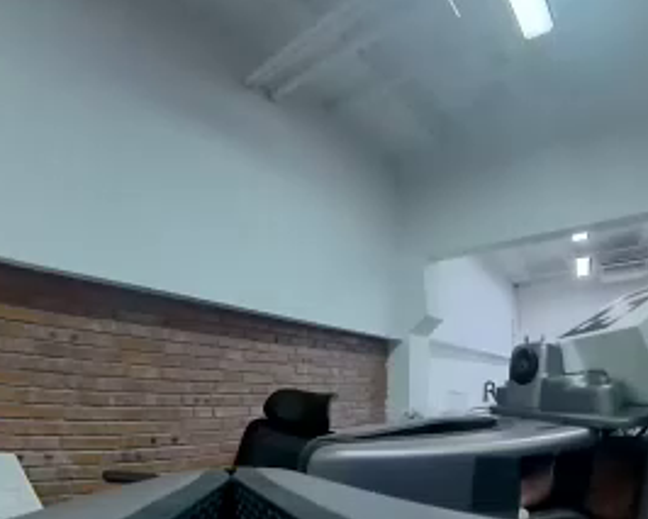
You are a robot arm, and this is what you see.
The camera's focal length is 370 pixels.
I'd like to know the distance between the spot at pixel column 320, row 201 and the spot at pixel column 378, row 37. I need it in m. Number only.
1.04
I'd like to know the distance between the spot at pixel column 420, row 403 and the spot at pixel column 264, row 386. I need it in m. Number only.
1.66
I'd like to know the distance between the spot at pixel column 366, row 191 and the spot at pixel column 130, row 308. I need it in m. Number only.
2.12
